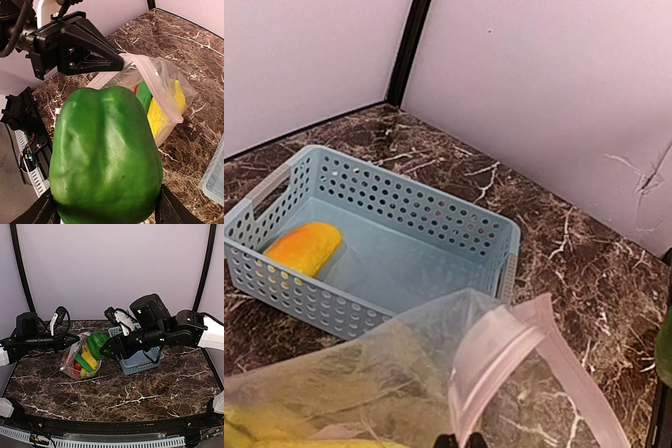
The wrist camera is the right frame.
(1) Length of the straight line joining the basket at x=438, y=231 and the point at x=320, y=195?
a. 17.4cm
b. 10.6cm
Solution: a
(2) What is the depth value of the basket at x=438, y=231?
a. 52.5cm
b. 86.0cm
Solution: a
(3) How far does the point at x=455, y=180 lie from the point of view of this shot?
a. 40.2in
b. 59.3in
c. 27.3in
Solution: c
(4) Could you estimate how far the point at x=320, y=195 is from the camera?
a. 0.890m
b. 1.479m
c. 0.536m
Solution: c
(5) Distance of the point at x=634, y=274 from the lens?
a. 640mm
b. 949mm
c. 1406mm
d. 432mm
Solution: a
